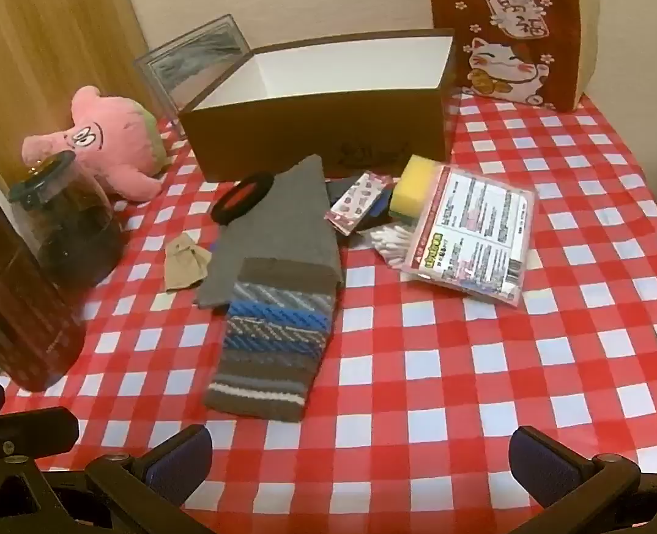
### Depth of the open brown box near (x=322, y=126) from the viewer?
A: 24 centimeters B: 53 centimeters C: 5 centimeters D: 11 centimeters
B

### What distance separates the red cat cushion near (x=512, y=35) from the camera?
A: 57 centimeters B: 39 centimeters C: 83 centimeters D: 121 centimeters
A

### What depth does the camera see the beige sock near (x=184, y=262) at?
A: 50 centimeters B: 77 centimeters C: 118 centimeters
A

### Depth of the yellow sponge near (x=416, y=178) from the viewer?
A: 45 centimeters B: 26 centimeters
A

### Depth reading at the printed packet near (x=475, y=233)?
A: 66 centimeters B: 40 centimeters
B

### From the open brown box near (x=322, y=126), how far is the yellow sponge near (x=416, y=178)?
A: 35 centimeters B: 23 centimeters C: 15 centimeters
C

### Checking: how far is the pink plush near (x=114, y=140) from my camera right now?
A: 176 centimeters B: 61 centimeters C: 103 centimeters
B

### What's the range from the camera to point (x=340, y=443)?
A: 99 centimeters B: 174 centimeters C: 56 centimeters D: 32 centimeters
D

